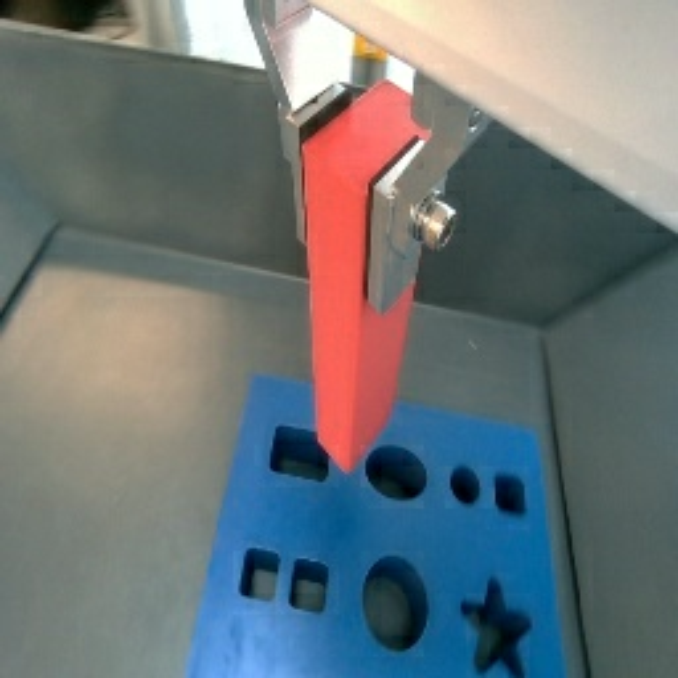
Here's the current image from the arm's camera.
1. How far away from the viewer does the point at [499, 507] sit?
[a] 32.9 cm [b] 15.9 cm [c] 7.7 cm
a
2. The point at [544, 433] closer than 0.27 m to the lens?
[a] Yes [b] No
b
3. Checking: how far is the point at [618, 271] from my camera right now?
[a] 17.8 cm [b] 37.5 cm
b
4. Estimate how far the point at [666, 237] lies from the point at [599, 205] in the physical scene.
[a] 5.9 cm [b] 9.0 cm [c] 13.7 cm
a
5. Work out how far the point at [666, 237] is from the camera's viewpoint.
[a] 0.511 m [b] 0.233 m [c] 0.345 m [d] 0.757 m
c
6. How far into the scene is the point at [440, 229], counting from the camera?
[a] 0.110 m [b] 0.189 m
a
